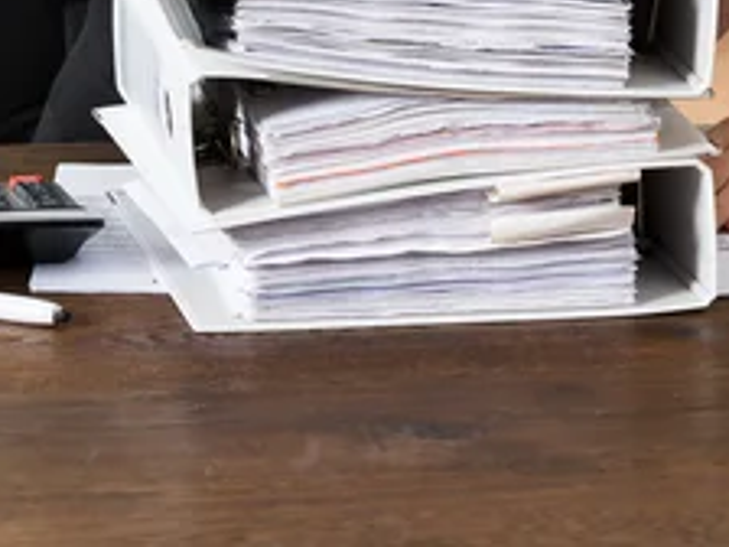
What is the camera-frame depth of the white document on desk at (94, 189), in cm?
239.8
